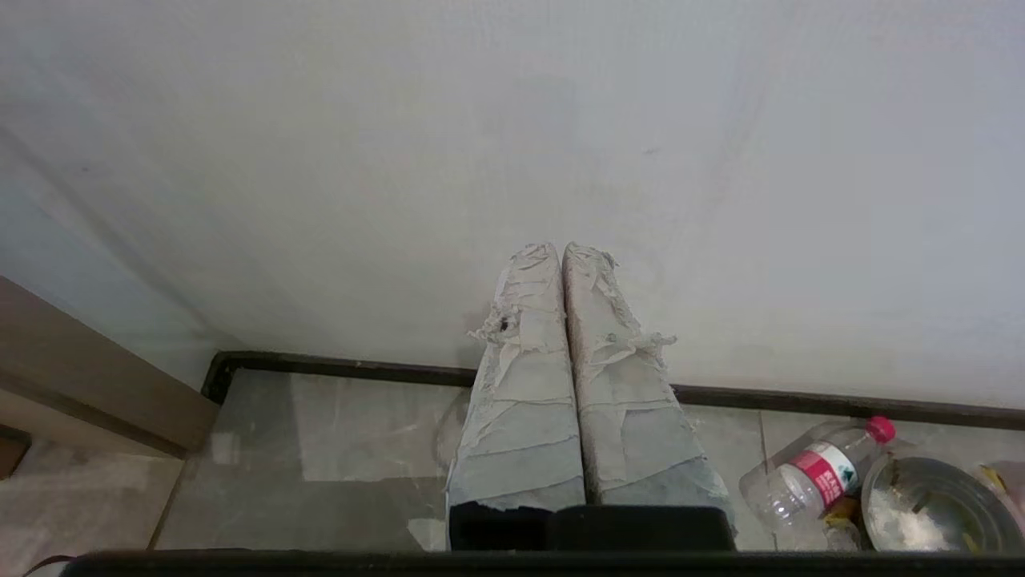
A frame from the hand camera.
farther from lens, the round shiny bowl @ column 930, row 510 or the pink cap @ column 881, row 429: The pink cap
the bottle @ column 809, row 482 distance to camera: 0.642 m
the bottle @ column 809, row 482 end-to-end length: 0.222 m
